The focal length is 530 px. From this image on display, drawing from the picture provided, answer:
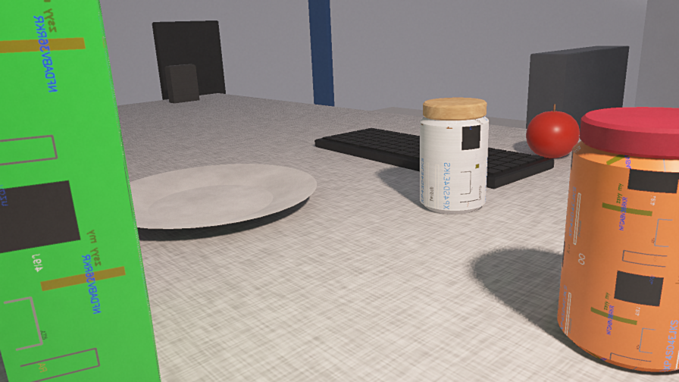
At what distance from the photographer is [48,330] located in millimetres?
194

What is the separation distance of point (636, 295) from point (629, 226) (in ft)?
0.125

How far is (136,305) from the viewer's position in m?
0.205

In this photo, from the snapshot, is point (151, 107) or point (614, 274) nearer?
point (614, 274)

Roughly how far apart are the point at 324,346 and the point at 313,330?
21 millimetres

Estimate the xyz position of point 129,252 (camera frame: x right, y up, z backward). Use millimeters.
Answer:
(-79, -23, -199)

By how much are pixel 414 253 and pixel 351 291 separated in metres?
0.086

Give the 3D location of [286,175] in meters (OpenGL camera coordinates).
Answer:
(-0.067, 0.020, -0.669)

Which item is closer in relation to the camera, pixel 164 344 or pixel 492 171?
pixel 164 344

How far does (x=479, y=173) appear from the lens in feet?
1.761

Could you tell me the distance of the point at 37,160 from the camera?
7.04 inches

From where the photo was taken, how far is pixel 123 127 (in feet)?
3.851

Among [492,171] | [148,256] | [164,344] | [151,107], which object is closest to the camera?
[164,344]

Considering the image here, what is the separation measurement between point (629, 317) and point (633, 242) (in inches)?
1.69

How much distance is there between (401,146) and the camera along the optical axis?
0.790 metres

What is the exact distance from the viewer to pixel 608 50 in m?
2.255

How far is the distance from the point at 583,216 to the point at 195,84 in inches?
57.42

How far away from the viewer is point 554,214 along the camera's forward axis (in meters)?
0.537

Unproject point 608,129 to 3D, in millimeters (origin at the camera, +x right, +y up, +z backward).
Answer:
(139, 31, -272)

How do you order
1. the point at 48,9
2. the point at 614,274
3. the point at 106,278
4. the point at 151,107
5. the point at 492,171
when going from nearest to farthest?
the point at 48,9 → the point at 106,278 → the point at 614,274 → the point at 492,171 → the point at 151,107

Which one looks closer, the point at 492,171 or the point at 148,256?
the point at 148,256

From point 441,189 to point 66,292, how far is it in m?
0.404

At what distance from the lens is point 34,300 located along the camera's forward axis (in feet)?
0.623
